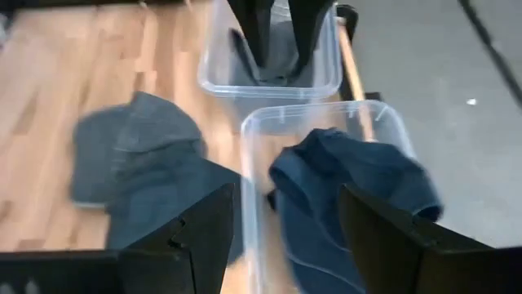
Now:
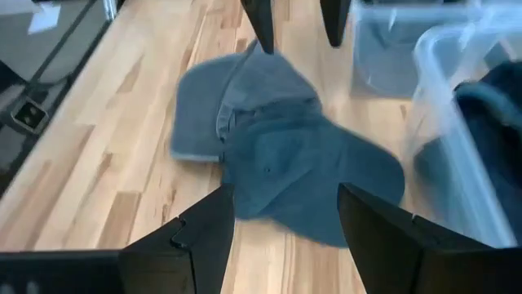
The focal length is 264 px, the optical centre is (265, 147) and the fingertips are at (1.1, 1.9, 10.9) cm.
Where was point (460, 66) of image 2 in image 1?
[286, 131]
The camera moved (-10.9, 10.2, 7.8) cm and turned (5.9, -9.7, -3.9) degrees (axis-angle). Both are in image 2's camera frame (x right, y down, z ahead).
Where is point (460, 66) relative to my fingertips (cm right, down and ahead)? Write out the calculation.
In image 1: (286, 131)
Lens distortion: small
Corrected for the turn = (286, 131) rotated by (-5.9, 9.7, 3.9) degrees = (332, 161)
Shift in x = 332 - 460 = -128 px
Pixels from centre = 332 - 265 = 67 px
Depth = (focal length · move right - pixels from centre · move ahead) / shift = (264 · (-10.9) - 67 · 7.8) / (-128) = (-2877.6 - 522.6) / (-128) = -3400.2 / (-128) = 26.6 cm
Right of the camera ≈ 19.9 cm
Down from the camera ≈ -8.3 cm
From the fingertips = (right, down, depth) - fingertips = (19.9, -8.3, 26.6) - (1.1, 1.9, 10.9) = (18.8, -10.2, 15.7) cm
Between the fingers? no
